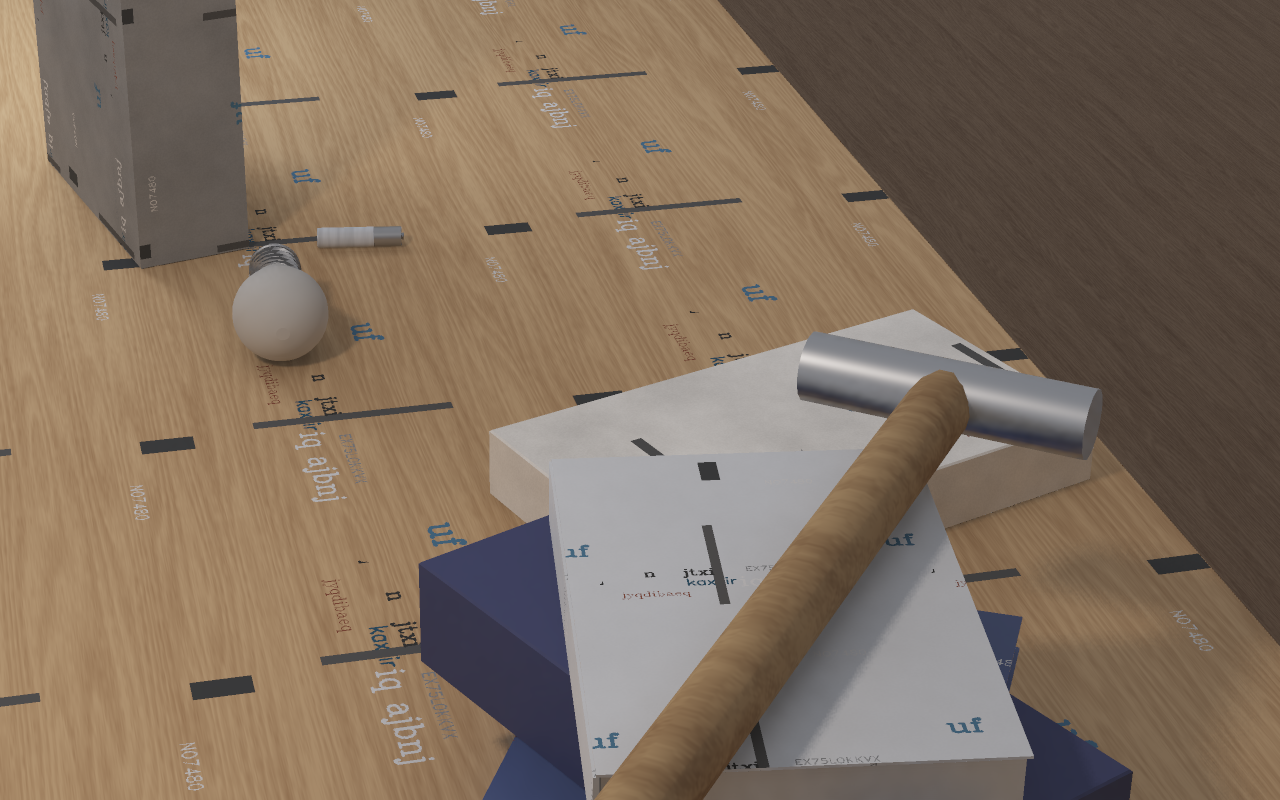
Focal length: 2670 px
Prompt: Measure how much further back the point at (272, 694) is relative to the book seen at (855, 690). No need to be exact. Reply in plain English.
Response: The point at (272, 694) sits deeper in the scene than the book seen at (855, 690), by 19 cm.

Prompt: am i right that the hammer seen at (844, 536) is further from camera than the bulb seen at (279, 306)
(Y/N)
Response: N.

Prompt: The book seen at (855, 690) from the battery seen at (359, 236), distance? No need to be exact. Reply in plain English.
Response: distance from the book seen at (855, 690) to the battery seen at (359, 236) is roughly 62 cm

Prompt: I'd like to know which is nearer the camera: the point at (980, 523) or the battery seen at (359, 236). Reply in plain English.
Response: Of the battery seen at (359, 236) and the point at (980, 523), the one nearer the lens is the point at (980, 523).

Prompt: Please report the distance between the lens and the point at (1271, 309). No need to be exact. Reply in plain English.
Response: The depth of the point at (1271, 309) is 351 cm.

